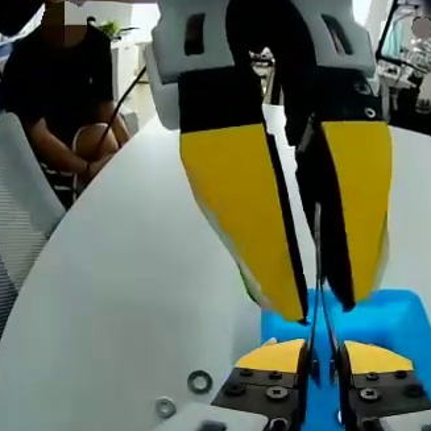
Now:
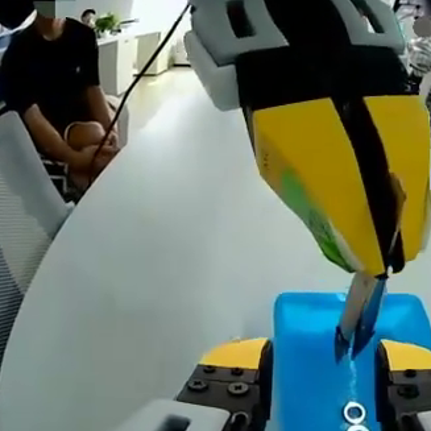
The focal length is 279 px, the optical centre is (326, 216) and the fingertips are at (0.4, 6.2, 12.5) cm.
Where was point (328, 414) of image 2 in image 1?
[319, 417]
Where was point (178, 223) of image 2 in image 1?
[173, 224]
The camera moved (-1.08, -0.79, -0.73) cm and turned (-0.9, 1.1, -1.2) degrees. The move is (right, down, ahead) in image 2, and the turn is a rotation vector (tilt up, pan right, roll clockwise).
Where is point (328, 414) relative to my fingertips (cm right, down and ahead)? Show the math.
Same point in image 1: (319, 417)
Lens distortion: too large to triangulate
Depth ≈ 17.2 cm
Right of the camera ≈ 0.2 cm
Down from the camera ≈ 14.9 cm
From the fingertips = (right, down, depth) - fingertips = (0.2, 14.9, 17.2) - (0.4, 6.2, 12.5) = (-0.2, 8.7, 4.7) cm
Is that point where the fingertips would close? no
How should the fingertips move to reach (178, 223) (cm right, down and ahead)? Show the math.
Same point in image 1: (173, 224)
Lens distortion: too large to triangulate
Depth ≈ 28.5 cm
Right of the camera ≈ -16.7 cm
Down from the camera ≈ 0.7 cm
From the fingertips = (right, down, depth) - fingertips = (-16.7, 0.7, 28.5) - (0.4, 6.2, 12.5) = (-17.1, -5.5, 16.0) cm
Is that point where the fingertips would close? no
